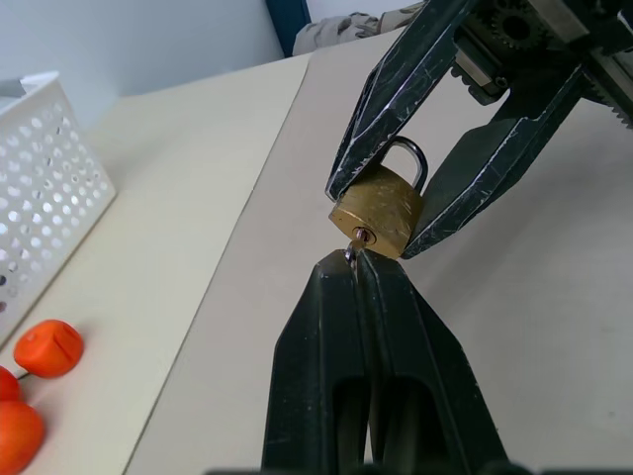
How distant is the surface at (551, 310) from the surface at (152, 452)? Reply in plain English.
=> As the crow flies, the surface at (152, 452) to the surface at (551, 310) is 21.7 centimetres.
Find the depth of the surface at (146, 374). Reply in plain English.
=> The range from the camera to the surface at (146, 374) is 24.1 centimetres.
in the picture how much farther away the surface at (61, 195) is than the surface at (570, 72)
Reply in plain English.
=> In this image, the surface at (61, 195) is behind the surface at (570, 72) by roughly 26.5 centimetres.
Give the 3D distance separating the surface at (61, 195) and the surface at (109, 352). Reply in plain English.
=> distance from the surface at (61, 195) to the surface at (109, 352) is roughly 18.9 centimetres
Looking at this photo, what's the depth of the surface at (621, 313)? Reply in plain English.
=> The camera sees the surface at (621, 313) at a depth of 17.9 centimetres.
